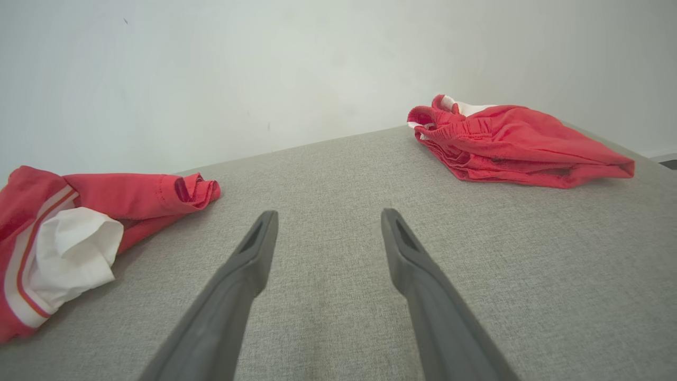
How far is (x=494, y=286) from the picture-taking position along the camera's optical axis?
0.537 ft

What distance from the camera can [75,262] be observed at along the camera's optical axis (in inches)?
7.82

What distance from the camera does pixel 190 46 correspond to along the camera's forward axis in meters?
0.47

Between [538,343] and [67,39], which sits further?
[67,39]

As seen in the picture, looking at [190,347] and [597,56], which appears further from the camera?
[597,56]

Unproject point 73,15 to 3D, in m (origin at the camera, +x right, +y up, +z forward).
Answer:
(-0.482, 0.353, 0.430)

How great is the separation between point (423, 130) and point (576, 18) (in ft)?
1.58

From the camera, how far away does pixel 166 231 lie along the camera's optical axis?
0.27 metres

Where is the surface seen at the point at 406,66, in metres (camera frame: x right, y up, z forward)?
(0.133, 0.283, 0.509)

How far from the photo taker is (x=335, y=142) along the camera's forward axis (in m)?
0.41

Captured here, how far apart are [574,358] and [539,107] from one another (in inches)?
24.24

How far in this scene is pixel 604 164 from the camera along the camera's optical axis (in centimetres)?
20.7

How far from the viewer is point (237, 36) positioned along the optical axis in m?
0.47

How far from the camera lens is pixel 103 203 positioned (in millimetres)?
226

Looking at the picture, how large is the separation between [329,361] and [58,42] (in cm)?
72.9

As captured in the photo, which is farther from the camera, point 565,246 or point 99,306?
point 99,306

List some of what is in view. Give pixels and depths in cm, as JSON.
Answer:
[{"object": "garment", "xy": [133, 198], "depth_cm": 23.0}]

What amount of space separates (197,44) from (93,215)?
405 millimetres
